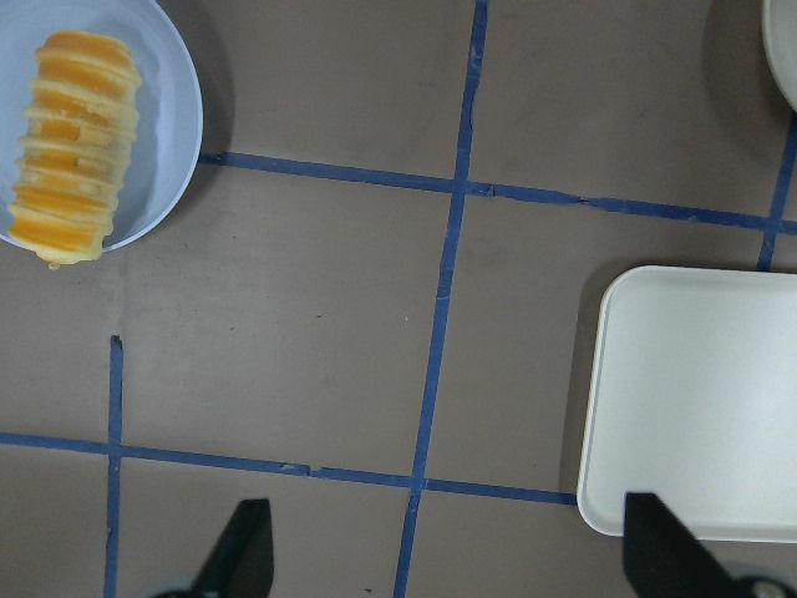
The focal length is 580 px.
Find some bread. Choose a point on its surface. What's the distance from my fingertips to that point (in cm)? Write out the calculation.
Where the fingertips would meet: pixel (443, 507), depth ≈ 16.0 cm
Bread: pixel (81, 115), depth ≈ 37.1 cm
Forward = object depth − fingertip depth = 37.1 − 16.0 = 21.1 cm
Right of the fingertips ≈ -21.7 cm
Down from the fingertips ≈ -17.6 cm
Straight-line distance = √(forward² + right² + down²) = √(21.1² + (-21.7)² + (-17.6)²) = 35.0 cm
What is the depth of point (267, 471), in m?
0.470
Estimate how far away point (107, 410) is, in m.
0.459
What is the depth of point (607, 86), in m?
0.414
